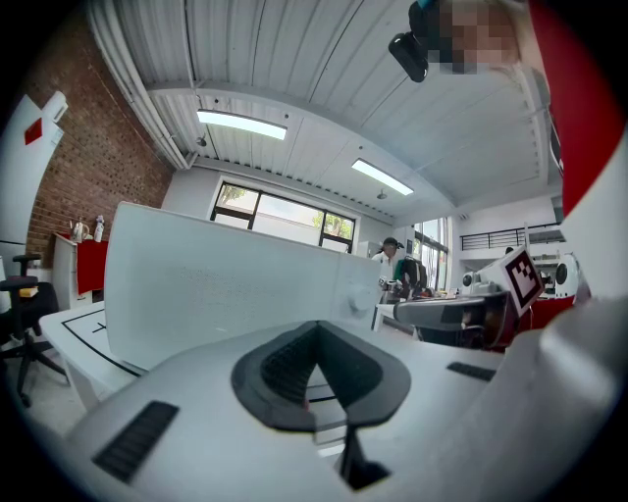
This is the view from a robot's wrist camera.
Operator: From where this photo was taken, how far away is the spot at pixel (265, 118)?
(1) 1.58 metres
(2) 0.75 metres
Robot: 1
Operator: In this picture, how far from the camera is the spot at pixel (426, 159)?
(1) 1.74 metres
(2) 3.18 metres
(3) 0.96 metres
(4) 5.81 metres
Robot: 1
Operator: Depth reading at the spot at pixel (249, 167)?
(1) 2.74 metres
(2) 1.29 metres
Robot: 1
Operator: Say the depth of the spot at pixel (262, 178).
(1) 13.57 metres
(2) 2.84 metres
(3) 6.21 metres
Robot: 2
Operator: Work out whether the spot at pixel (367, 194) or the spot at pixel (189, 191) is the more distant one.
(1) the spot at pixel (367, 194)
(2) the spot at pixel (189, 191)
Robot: 1
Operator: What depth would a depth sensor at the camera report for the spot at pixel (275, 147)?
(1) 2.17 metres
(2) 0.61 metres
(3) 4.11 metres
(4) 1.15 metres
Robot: 1
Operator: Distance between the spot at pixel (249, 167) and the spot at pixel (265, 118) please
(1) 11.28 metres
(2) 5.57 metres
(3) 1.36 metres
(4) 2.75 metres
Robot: 3
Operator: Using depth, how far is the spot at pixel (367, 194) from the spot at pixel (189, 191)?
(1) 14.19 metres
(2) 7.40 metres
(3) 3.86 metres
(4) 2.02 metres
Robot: 3
